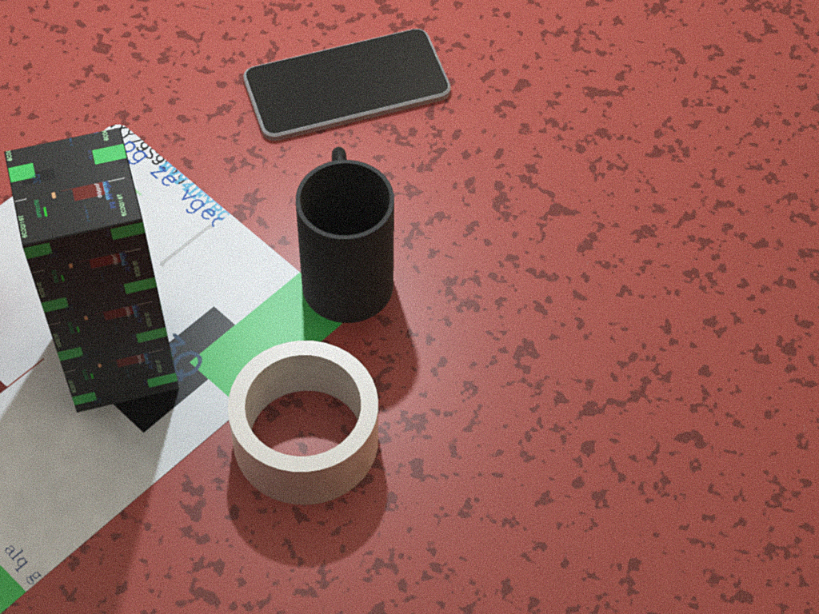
is the mug over 200 millimeters wide Answer: No.
How wide is the roll of tape where the fingers would close on it? Answer: 96 millimeters.
Which spans more at its longest, the mug or the phone? Answer: The phone.
Give me the width of the box, please. Answer: 70 millimeters.
From the camera, how far is the mug? Answer: 1079 millimeters.
How far from the camera would you say the roll of tape is? Answer: 1095 millimeters.
